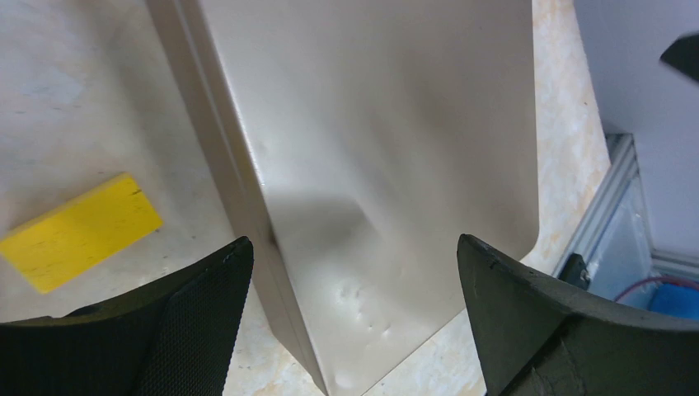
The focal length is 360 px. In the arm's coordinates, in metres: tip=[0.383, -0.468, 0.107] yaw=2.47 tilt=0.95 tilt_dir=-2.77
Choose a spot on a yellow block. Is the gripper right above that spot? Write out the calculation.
Yellow block: at (57, 245)
Spot straight below the gripper: (338, 239)
Gap right in the picture ≈ -0.102 m
Gap up in the picture ≈ 0.002 m
Picture right, in the arm's axes = (cos(yaw), sin(yaw)) = (cos(2.47), sin(2.47)) = (-0.783, 0.622)
Picture up, in the arm's axes = (-sin(yaw), cos(yaw)) = (-0.622, -0.783)
Move = gap right × picture right + gap up × picture up = -0.102 × (-0.783, 0.622) + 0.002 × (-0.622, -0.783) = (0.079, -0.065) m
New position = tip + move = (0.383, -0.468) + (0.079, -0.065) = (0.462, -0.533) m
Length of the move = √(0.079² + (-0.065)²) = 0.102 m
Lined up (within 0.02 m)? 0.102 ≥ 0.02, so no
